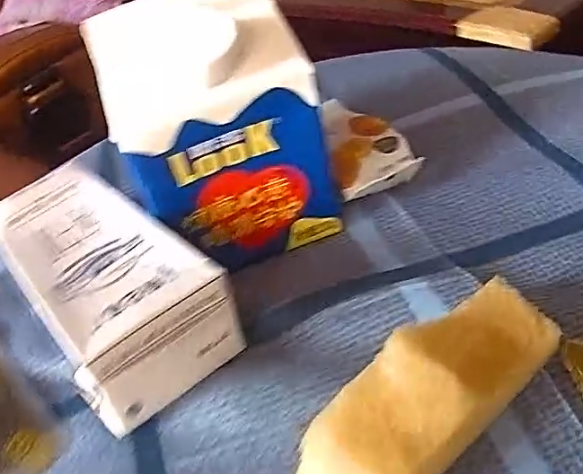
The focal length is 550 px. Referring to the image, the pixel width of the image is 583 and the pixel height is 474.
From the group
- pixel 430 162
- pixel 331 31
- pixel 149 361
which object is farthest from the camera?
pixel 331 31

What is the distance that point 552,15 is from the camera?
88.9 cm

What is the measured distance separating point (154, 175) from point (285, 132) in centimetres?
5.0

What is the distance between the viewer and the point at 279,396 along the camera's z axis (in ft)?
0.563

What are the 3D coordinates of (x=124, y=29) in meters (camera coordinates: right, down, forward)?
(-0.059, -0.077, 0.185)

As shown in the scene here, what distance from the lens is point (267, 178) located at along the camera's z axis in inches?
8.29

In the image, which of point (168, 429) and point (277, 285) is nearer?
point (168, 429)

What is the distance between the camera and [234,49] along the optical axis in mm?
182

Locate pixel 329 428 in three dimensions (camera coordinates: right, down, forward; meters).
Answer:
(0.009, 0.047, 0.131)

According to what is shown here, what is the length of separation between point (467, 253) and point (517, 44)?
76.1 centimetres

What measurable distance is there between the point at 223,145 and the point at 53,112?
155.4 cm

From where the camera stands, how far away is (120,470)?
0.160 metres

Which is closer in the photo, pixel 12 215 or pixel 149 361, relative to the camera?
pixel 149 361

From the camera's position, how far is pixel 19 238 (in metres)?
0.207

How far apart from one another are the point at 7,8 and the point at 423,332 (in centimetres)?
208.9

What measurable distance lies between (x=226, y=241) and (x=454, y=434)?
4.80 inches

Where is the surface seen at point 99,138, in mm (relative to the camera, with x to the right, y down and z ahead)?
(-606, -328, 1683)

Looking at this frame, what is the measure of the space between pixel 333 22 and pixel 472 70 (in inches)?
33.71

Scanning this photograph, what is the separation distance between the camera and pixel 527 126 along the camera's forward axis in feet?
0.860

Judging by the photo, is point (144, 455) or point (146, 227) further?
point (146, 227)

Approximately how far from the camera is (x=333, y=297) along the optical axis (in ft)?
0.657

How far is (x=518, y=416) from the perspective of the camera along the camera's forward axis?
0.148 meters

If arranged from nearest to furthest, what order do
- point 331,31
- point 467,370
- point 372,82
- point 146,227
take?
point 467,370 < point 146,227 < point 372,82 < point 331,31
